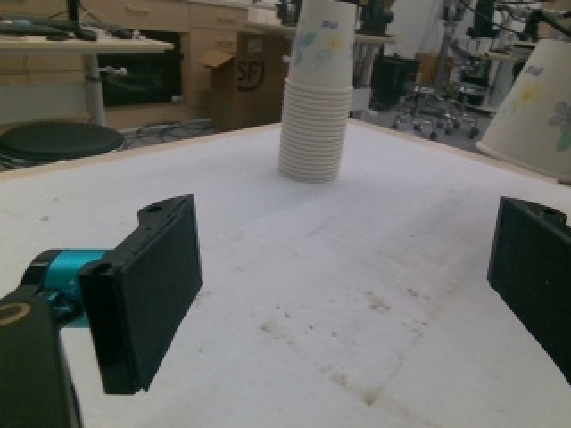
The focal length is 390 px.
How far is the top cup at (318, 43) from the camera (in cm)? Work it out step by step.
Physical span ≈ 5.7 cm
Opposite edges: (295, 42), (352, 45)
Span in the image = √((352 - 295)² + (45 - 42)²) = 57 px
Depth = focal length × physical span / span in the image = 390 × 5.7 / 57 = 39.0 cm
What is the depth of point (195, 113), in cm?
296.7
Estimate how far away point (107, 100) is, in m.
2.492
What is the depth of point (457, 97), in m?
3.860
